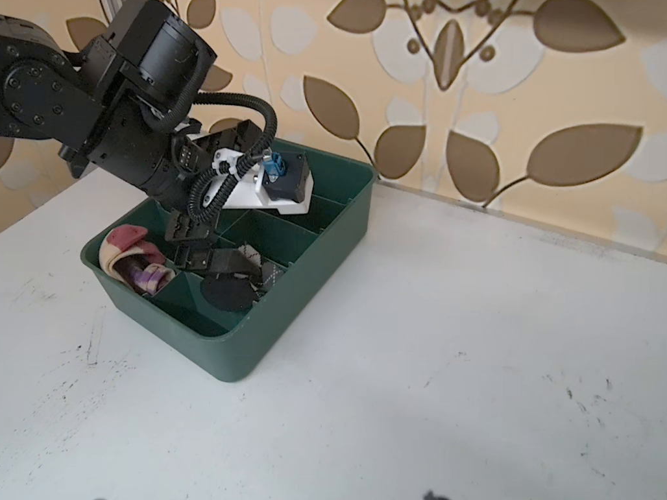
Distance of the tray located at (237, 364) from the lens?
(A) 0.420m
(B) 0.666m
A
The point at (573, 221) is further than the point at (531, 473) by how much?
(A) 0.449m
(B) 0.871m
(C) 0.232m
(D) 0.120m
C
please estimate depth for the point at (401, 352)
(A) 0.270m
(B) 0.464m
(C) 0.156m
B
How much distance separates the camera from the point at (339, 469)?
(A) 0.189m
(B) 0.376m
B
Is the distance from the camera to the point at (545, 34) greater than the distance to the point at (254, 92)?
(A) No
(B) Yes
A
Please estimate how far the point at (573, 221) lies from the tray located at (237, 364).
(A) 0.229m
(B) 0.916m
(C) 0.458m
C
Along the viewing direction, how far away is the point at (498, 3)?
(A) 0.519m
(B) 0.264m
A
